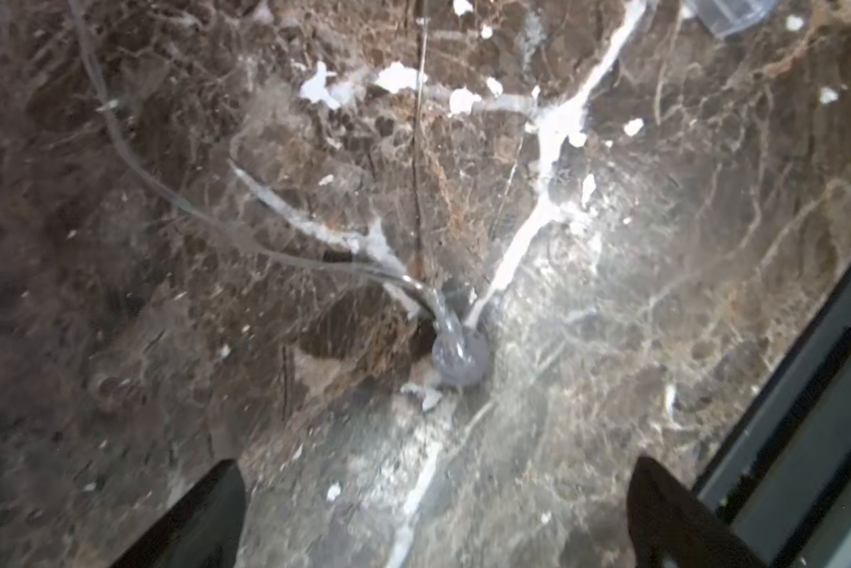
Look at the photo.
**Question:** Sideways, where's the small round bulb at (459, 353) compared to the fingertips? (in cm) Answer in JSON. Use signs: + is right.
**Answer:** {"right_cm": 0.8}

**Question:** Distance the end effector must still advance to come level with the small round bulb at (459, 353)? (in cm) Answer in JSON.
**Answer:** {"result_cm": 5.0}

